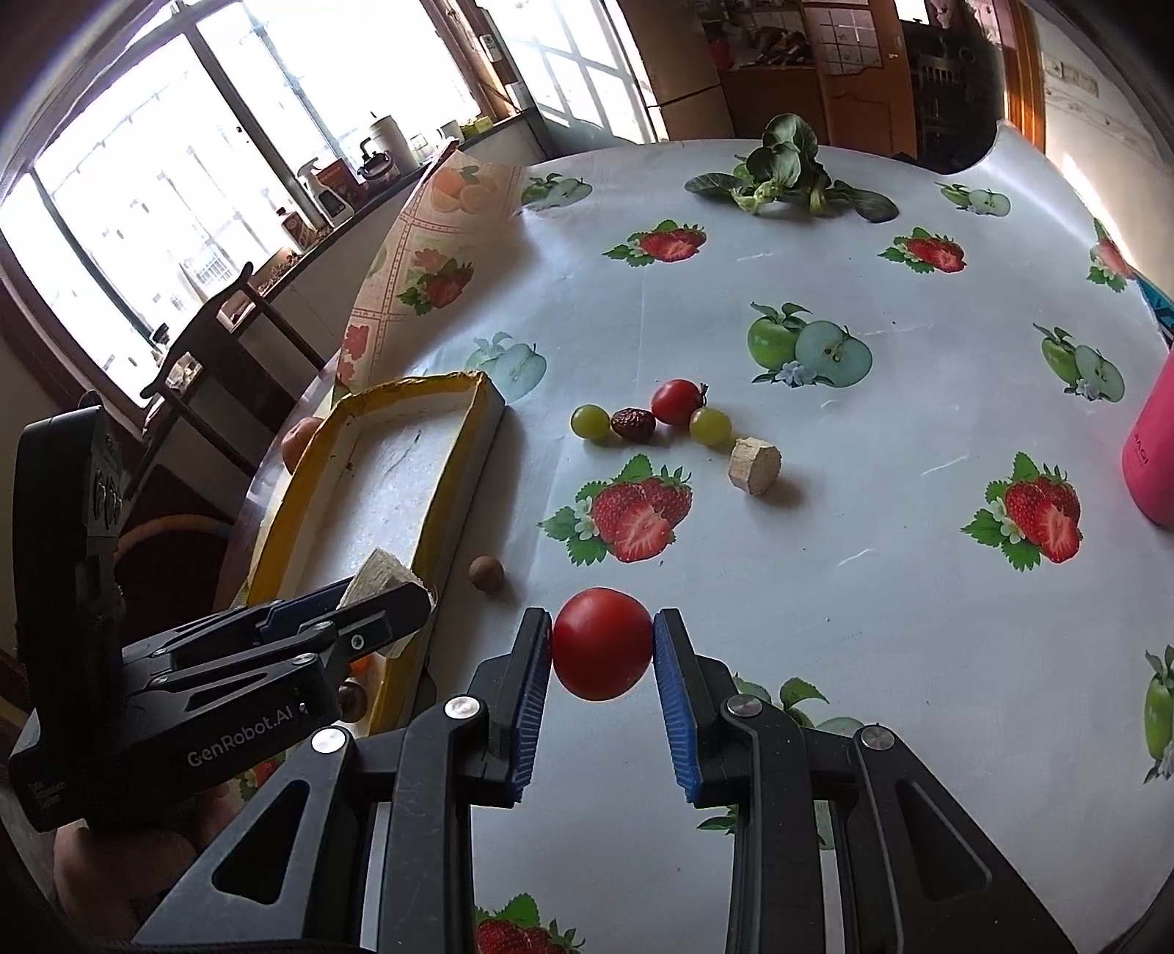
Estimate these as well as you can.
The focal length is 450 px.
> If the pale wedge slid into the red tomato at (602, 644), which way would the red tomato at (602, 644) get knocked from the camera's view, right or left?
Right
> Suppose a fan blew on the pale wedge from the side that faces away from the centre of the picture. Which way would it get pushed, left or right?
Right
